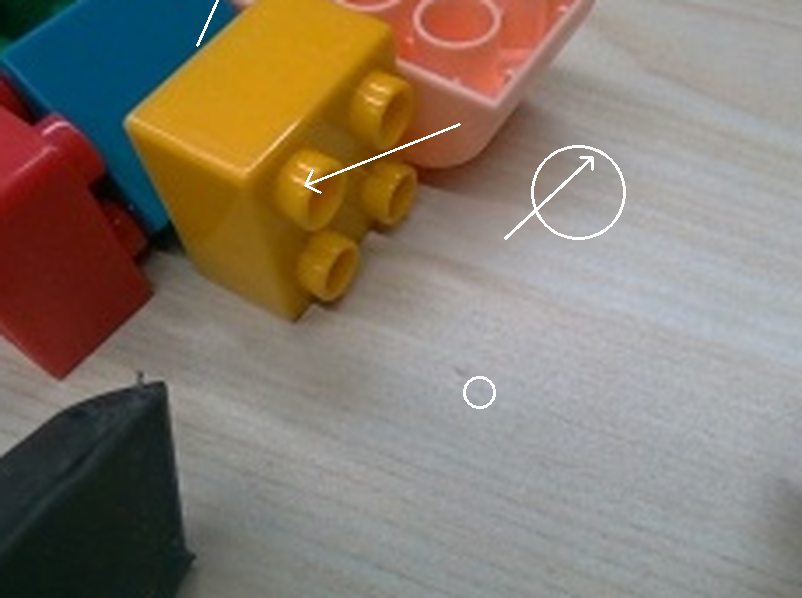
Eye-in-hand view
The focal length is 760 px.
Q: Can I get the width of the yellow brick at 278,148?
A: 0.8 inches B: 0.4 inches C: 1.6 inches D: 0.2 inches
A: C
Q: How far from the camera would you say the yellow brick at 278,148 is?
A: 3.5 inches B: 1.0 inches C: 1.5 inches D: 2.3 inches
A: A
